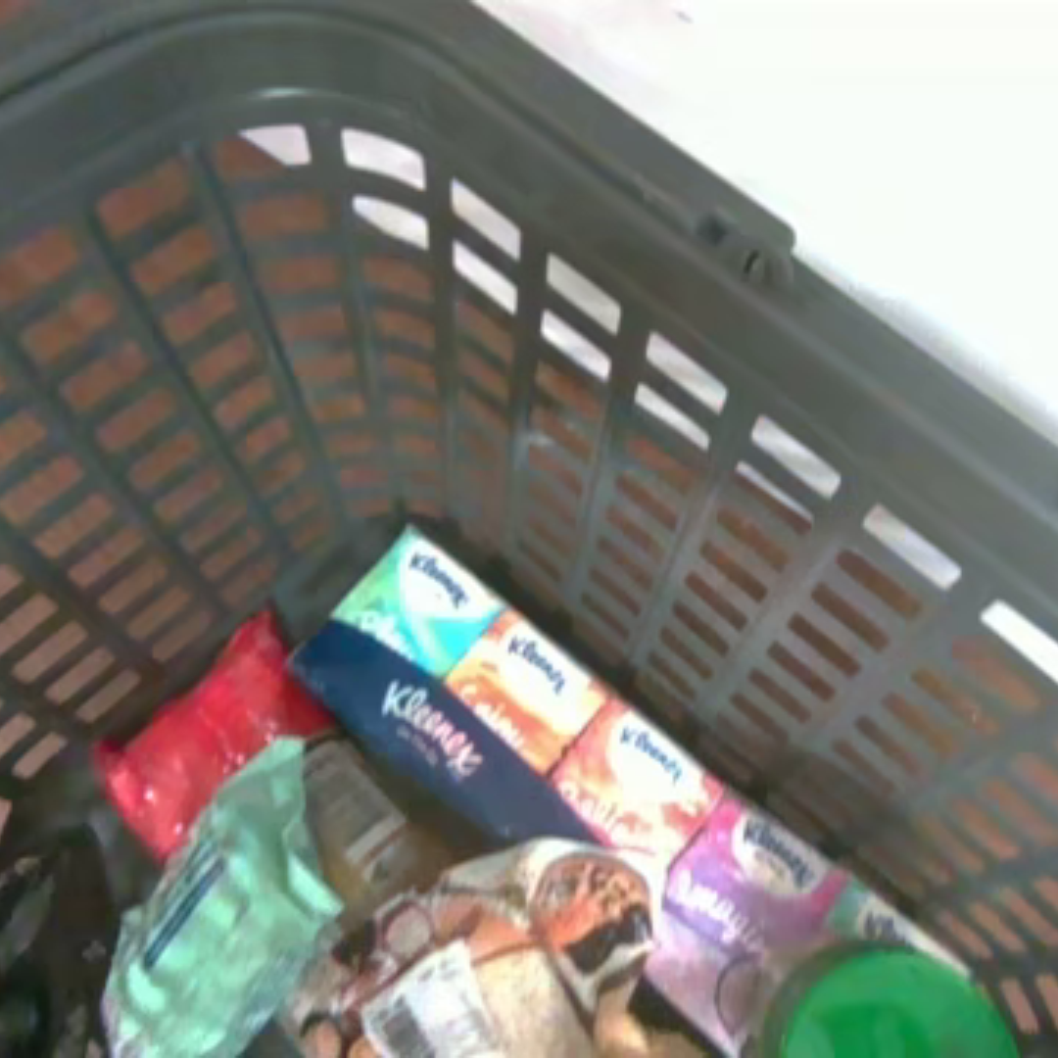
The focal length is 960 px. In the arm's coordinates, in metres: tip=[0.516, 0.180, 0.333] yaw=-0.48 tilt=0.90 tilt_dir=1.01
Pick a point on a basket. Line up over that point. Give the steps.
Basket: pixel (221, 283)
Spot straight below the gripper: (532, 965)
Gap right in the image ≈ -0.110 m
Gap up in the image ≈ 0.188 m
Image right, in the arm's axes = (cos(yaw), sin(yaw)) = (cos(-0.48), sin(-0.48)) = (0.887, -0.462)
Image up, in the arm's axes = (-sin(yaw), cos(yaw)) = (0.462, 0.887)
Move = gap right × image right + gap up × image up = -0.110 × (0.887, -0.462) + 0.188 × (0.462, 0.887) = (-0.011, 0.218) m
Target = tip + move = (0.516, 0.180) + (-0.011, 0.218) = (0.505, 0.398) m
Distance to move = √((-0.011)² + 0.218²) = 0.218 m
Lined up to begin with (within 0.02 m)? 0.218 ≥ 0.02, so no
